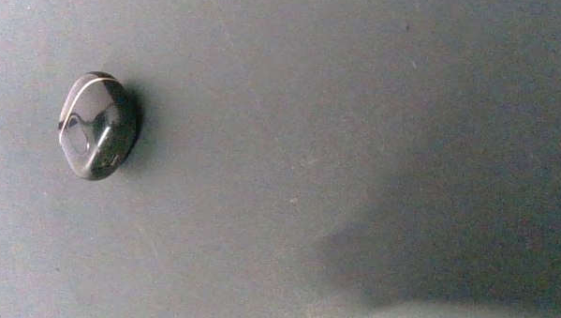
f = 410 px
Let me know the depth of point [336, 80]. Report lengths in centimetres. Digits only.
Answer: 13.6
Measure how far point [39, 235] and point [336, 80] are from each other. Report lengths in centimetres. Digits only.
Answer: 26.7
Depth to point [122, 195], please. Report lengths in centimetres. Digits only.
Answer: 22.5
